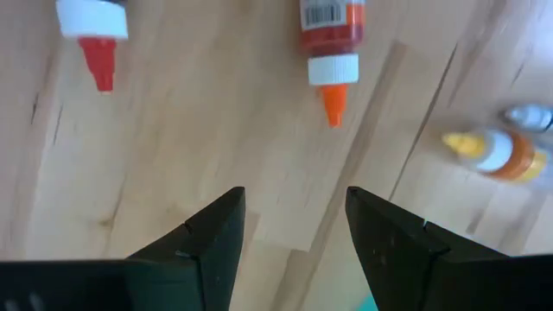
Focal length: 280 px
From where this photo was taken, how far away is the surface at [149, 79]? Roughly is fine.
Answer:
160 mm.
I'm checking: the surface at [31, 41] further than 300 mm from the camera? Reply YES or NO.
Answer:
NO.
camera to the surface at [101, 180] longer than camera to the surface at [401, 245]? Reply YES or NO.
Answer:
YES.
What distance is the surface at [268, 212] from the camera at? Roughly is fine.
Answer:
It's roughly 193 mm from the lens.
How far from the camera would you say the surface at [22, 162] is? Roughly is fine.
Answer:
159 mm or so.
Measure the surface at [31, 41] to the surface at [401, 245], straight line. Roughly is fine.
Answer:
About 194 mm.
Kindly provide the distance between the surface at [411, 32] and the surface at [101, 180]. Roughly is fine.
Answer:
Looks like 214 mm.
Let me know the depth of the surface at [411, 32]. Roughly is fine.
Answer:
I'd estimate 178 mm.
